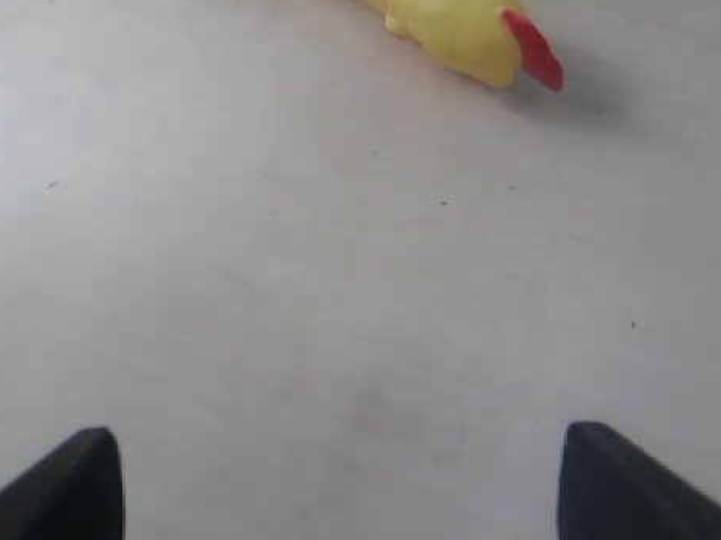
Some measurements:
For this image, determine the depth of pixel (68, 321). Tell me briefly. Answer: 13.4 in.
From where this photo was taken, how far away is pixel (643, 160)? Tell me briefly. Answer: I'd say 13.2 in.
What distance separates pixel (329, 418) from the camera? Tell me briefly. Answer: 12.9 in.
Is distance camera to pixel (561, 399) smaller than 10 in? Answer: no
